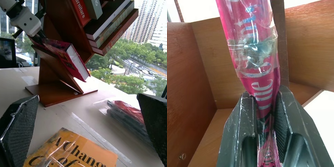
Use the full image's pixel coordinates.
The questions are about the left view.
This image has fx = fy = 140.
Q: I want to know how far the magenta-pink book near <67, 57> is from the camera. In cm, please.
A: 38.4 centimeters
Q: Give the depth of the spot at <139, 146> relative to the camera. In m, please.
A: 0.373 meters
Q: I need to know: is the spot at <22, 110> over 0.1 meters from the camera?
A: no
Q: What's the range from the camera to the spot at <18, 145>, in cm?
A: 6.5 centimeters
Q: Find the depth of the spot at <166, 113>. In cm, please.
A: 7.2 centimeters
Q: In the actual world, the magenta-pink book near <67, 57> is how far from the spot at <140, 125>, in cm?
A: 27.6 centimeters
